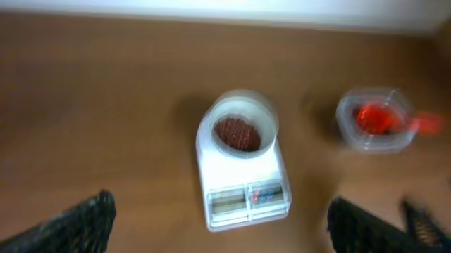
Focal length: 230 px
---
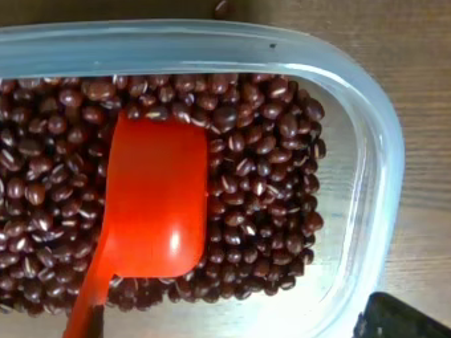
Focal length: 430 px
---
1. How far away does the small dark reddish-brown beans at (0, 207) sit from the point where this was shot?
132 millimeters
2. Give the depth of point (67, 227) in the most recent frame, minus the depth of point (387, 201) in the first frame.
-337 millimeters
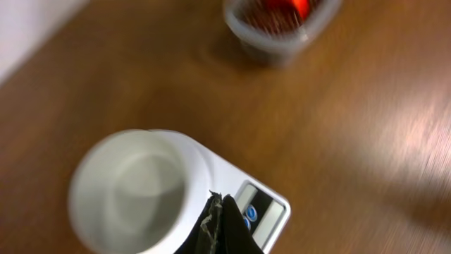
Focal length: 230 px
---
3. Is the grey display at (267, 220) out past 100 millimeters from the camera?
yes
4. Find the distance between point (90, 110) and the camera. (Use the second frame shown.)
127 millimeters
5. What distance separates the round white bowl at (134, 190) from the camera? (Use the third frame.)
269 millimeters
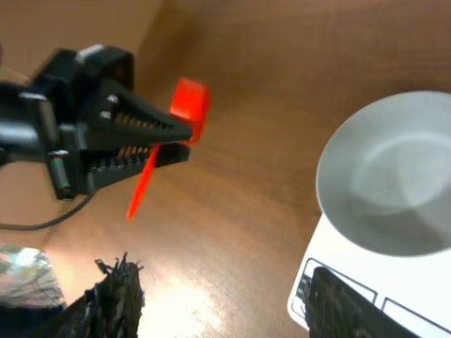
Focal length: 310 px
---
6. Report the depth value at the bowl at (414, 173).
241 millimeters
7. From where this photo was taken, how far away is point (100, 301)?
68 millimeters
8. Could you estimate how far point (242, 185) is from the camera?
414 millimeters
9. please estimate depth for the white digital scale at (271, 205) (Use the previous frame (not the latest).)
267 millimeters
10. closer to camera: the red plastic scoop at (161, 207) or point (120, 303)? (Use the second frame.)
the red plastic scoop at (161, 207)
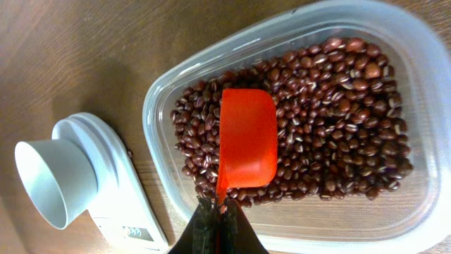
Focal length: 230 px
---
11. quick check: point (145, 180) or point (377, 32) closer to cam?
point (377, 32)
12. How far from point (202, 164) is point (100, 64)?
222 millimeters
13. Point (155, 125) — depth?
161 millimeters
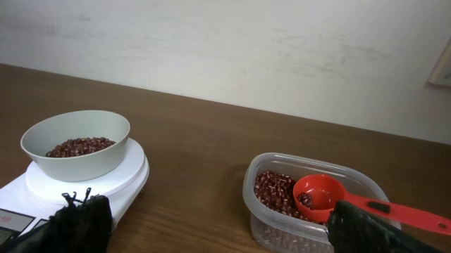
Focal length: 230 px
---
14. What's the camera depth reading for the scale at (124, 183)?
293 millimeters
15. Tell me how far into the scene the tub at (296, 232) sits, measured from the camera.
217 millimeters
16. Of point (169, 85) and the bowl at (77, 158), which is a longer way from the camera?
point (169, 85)
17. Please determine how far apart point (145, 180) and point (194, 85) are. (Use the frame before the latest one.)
210 millimeters
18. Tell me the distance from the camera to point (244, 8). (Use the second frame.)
174 millimeters
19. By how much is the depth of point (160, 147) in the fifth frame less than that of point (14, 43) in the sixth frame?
538 millimeters
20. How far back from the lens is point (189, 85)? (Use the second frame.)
129 millimeters
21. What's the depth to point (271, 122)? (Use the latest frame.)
571 millimeters
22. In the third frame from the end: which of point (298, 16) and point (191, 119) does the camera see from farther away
point (298, 16)
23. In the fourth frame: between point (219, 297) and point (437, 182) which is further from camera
point (219, 297)
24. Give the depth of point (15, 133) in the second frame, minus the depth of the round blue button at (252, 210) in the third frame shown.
-138 millimeters
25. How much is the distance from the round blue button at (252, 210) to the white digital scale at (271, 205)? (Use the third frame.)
24 millimeters
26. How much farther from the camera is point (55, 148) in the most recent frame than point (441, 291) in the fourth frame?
97 millimeters
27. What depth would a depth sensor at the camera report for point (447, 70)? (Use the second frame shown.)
202 millimeters
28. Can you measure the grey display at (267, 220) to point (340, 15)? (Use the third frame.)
333 millimeters
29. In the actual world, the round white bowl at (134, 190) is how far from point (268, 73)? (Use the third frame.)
245 millimeters
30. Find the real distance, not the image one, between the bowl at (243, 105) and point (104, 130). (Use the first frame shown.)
266 millimeters
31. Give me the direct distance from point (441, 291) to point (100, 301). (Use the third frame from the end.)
244 millimeters
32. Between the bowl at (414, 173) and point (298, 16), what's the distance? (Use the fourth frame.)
322 millimeters
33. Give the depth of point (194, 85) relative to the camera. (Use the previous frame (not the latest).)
150 millimeters
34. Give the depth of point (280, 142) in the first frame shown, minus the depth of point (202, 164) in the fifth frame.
329 millimeters
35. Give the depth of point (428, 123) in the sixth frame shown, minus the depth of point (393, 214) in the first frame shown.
92 millimeters
